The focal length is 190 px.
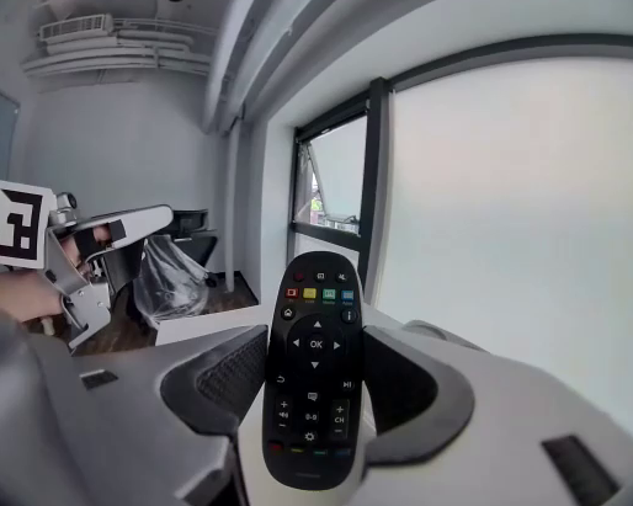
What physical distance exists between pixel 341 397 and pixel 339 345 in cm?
3.0

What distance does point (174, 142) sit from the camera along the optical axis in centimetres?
168.0

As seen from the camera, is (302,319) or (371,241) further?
(371,241)

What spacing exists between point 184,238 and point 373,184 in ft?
3.254

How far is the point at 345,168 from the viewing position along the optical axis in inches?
49.74

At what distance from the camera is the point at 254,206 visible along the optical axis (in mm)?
1704

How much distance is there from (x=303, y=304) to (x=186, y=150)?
2634mm

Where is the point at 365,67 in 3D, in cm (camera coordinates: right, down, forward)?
(23.3, -87.0, 61.8)

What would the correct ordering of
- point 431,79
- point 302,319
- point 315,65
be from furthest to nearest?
point 315,65, point 431,79, point 302,319

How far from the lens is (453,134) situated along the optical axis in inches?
22.12

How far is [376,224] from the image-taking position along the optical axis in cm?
87.3

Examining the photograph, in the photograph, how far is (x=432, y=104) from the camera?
1.950ft

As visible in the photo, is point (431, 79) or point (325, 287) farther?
point (431, 79)

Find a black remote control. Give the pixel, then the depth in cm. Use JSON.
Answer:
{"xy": [313, 368], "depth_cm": 9.9}

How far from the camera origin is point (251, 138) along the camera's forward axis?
178.1 cm

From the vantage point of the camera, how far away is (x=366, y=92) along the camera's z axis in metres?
0.812

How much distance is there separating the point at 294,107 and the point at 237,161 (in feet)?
3.613

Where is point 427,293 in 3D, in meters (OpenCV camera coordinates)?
(0.492, 0.186, 0.750)
